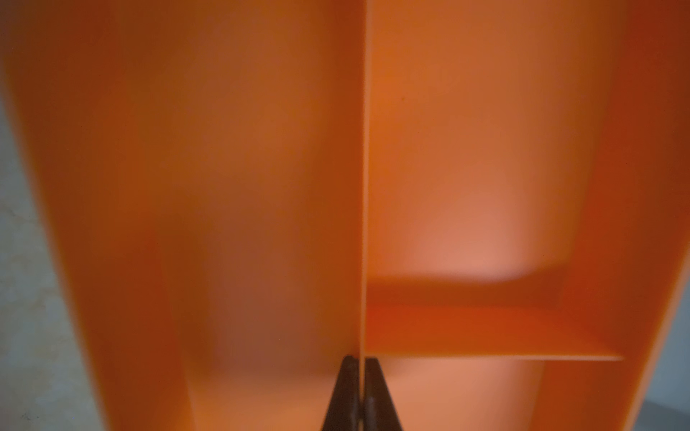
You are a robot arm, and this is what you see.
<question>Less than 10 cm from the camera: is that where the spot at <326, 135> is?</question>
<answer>Yes.</answer>
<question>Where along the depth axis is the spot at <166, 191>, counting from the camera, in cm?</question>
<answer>9.3</answer>
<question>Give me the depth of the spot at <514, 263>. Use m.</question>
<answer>0.096</answer>
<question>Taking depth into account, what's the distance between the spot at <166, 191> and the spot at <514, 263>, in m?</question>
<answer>0.139</answer>
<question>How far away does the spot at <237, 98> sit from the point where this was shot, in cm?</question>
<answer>8.2</answer>
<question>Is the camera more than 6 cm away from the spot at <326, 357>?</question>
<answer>Yes.</answer>
